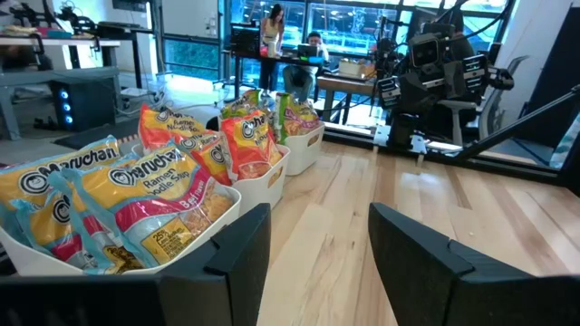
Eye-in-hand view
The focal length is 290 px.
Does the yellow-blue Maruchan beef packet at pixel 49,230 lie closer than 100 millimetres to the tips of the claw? no
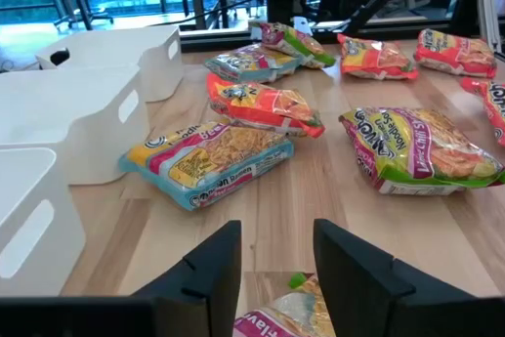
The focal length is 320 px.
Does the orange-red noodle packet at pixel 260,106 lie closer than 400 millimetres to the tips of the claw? yes
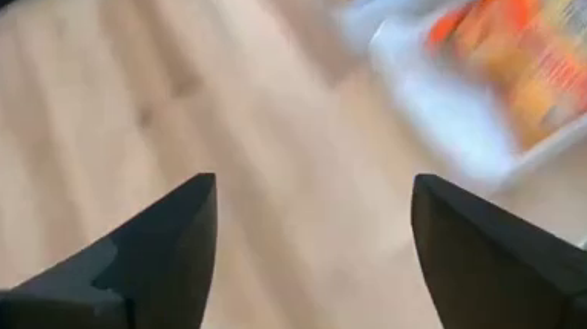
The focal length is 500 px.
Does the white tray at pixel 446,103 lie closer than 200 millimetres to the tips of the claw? no
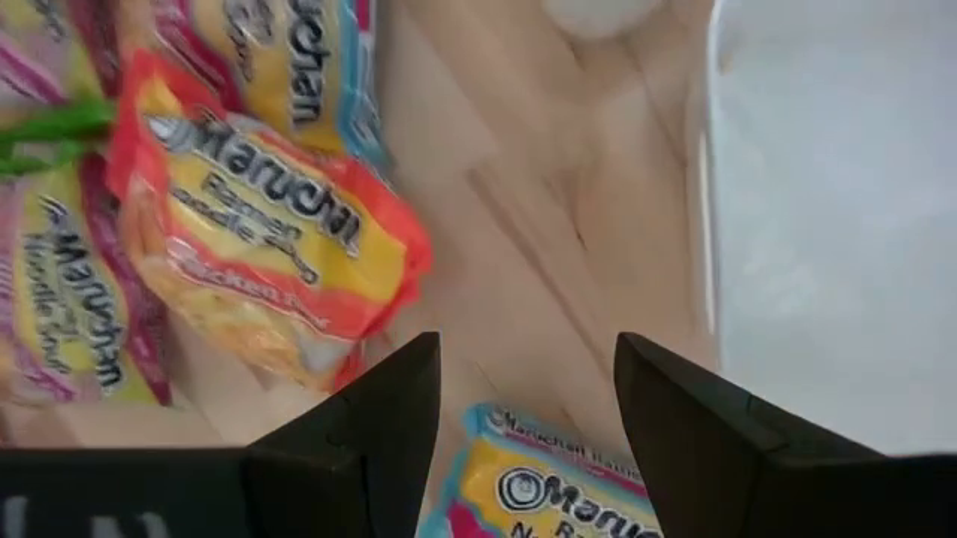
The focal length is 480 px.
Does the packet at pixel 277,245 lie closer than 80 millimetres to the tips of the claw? no
